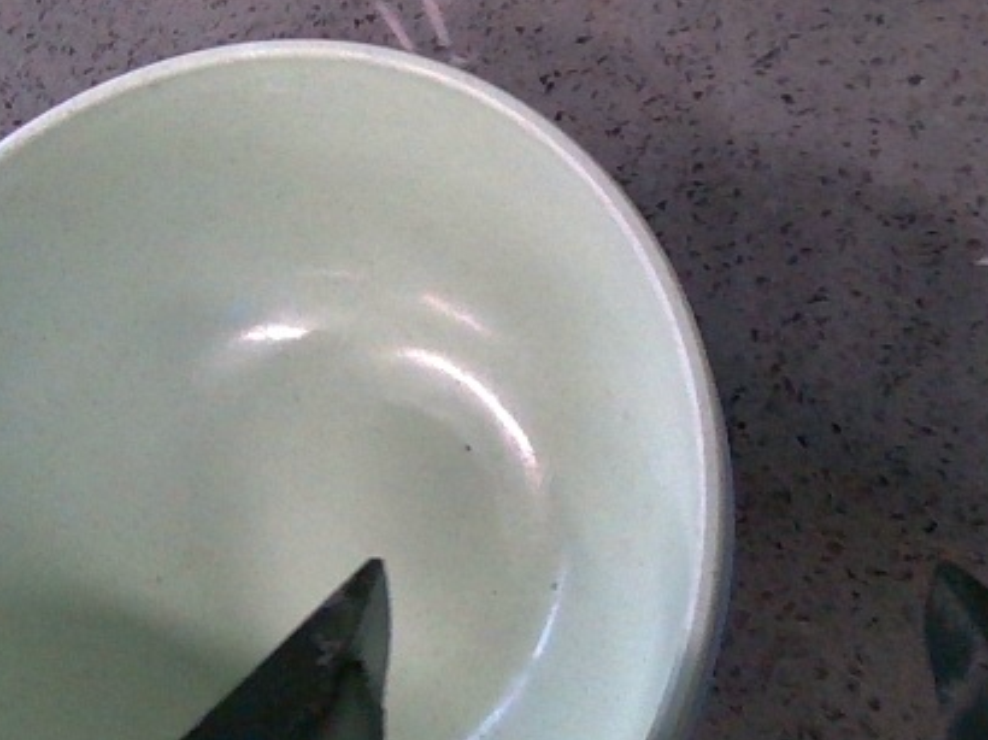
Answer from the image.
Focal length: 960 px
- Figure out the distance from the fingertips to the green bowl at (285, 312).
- 4.5 in
